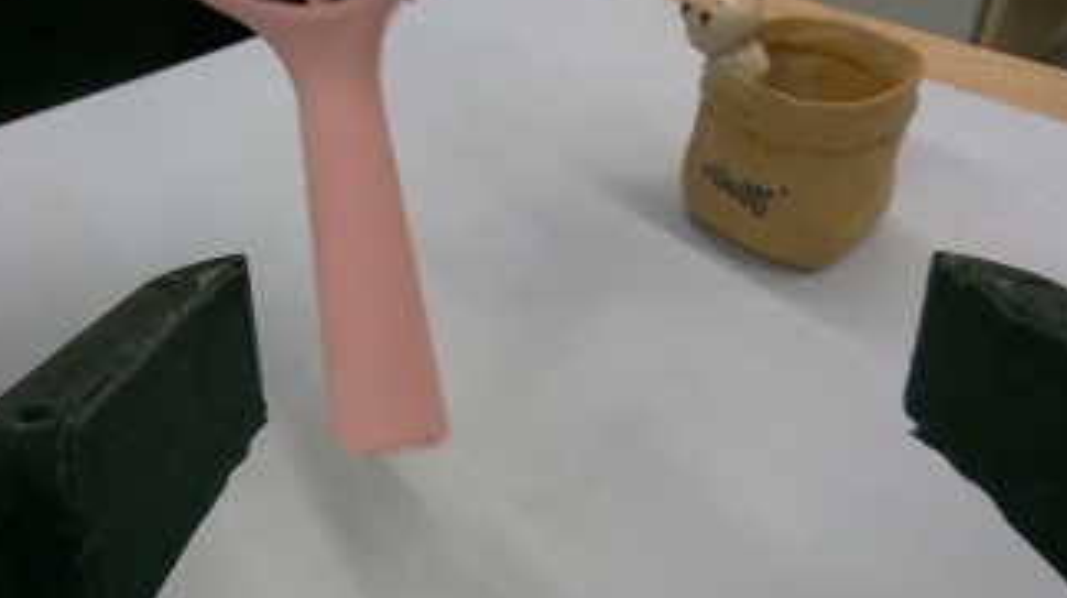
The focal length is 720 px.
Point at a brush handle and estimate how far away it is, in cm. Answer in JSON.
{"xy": [381, 358], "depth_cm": 17.0}
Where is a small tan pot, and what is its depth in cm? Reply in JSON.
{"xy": [797, 130], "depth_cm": 25.1}
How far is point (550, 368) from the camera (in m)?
0.265
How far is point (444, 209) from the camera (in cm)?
34.9
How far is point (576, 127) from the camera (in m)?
0.395
